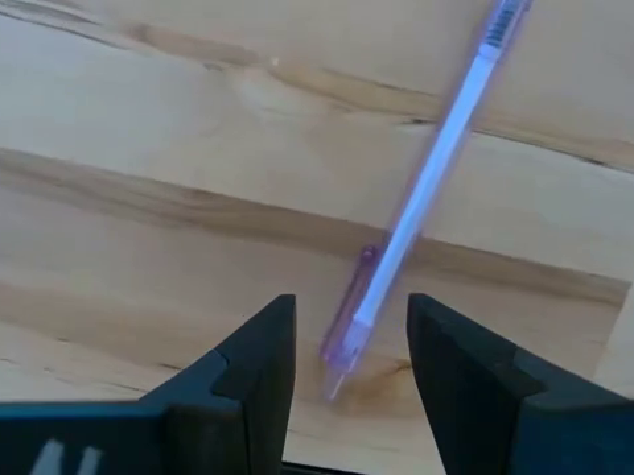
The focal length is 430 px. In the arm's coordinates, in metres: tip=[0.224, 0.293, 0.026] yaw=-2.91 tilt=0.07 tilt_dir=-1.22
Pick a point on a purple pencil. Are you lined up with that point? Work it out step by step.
Purple pencil: at (415, 210)
Where the gripper would land: (349, 264)
Gap right in the image ≈ 0.021 m
Gap up in the image ≈ 0.019 m
Image right, in the arm's axes = (cos(yaw), sin(yaw)) = (cos(-2.91), sin(-2.91)) = (-0.973, -0.230)
Image up, in the arm's axes = (-sin(yaw), cos(yaw)) = (0.230, -0.973)
Move = gap right · image right + gap up · image up = 0.021 · (-0.973, -0.230) + 0.019 · (0.230, -0.973) = (-0.016, -0.023) m
Goal = tip + move = (0.224, 0.293) + (-0.016, -0.023) = (0.208, 0.270) m
Length of the move = √((-0.016)² + (-0.023)²) = 0.028 m
Lined up (within 0.02 m)? 0.028 ≥ 0.02, so no
